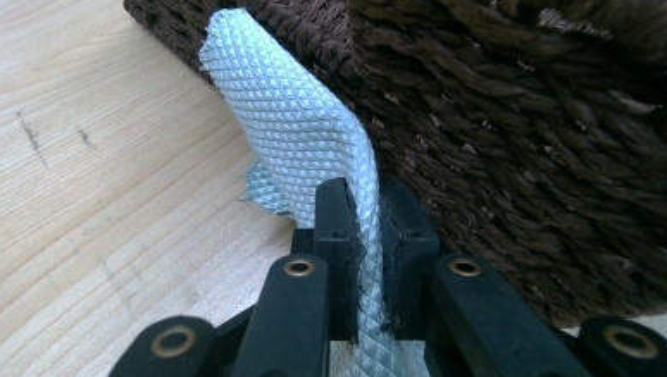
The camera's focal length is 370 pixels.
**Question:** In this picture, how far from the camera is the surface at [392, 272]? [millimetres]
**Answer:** 82 mm.

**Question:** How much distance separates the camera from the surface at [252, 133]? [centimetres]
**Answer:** That's 12.4 cm.

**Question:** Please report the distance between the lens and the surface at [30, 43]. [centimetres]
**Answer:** 20.8 cm, roughly.

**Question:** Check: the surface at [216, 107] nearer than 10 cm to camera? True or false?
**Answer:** False.

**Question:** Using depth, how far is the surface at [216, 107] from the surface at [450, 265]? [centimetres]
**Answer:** Approximately 15.3 cm.

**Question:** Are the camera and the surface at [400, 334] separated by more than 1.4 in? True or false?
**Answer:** True.

